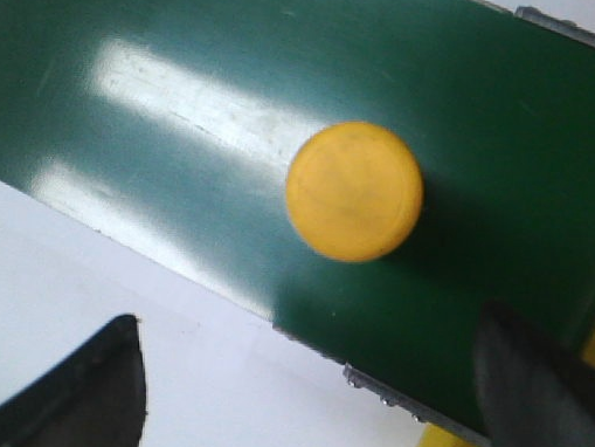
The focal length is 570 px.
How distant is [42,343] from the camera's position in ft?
1.07

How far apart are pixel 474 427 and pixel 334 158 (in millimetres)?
135

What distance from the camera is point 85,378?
0.09 m

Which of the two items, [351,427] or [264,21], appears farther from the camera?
[351,427]

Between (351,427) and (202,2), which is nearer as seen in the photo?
(202,2)

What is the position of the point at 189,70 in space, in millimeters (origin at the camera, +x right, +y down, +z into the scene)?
(-45, -64, 241)

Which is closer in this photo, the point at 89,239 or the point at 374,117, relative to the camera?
the point at 374,117

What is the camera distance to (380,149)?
0.15m

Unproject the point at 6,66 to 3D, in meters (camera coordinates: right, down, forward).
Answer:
(-0.128, -0.069, 0.253)

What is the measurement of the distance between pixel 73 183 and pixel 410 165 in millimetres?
162

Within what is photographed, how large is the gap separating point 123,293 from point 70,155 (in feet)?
0.32

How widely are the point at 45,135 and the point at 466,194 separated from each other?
0.18 meters

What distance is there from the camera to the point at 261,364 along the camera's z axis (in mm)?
310

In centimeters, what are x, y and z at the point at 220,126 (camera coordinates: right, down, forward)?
(-3.2, -4.0, 23.9)

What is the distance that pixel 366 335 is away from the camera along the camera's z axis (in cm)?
23.2

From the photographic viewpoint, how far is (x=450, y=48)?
8.81 inches

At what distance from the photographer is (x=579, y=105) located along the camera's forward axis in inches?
8.54

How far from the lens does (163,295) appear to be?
0.32m

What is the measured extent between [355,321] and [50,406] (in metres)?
0.16

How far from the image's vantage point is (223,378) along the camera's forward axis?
313mm

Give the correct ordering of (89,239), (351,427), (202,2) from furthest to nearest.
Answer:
1. (89,239)
2. (351,427)
3. (202,2)

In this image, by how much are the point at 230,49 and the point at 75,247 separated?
0.16 m

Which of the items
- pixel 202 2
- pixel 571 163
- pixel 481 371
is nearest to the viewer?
pixel 481 371
